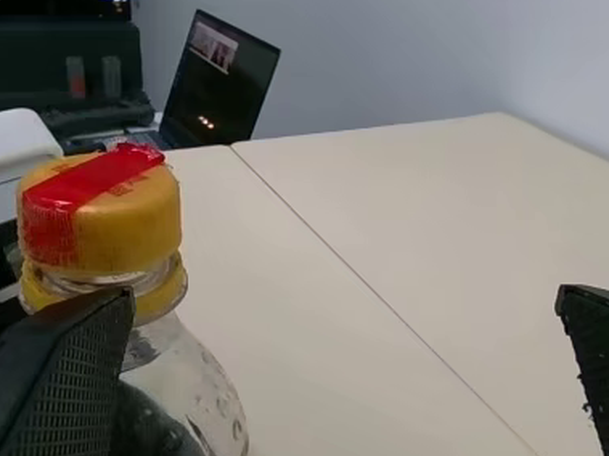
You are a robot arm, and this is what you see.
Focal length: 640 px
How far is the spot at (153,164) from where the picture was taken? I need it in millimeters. 116
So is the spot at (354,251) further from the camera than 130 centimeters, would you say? No.
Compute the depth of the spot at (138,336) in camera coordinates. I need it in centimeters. 12.3
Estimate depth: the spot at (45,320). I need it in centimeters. 8.0
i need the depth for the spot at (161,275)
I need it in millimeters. 112
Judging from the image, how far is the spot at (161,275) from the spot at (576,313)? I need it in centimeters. 6.9
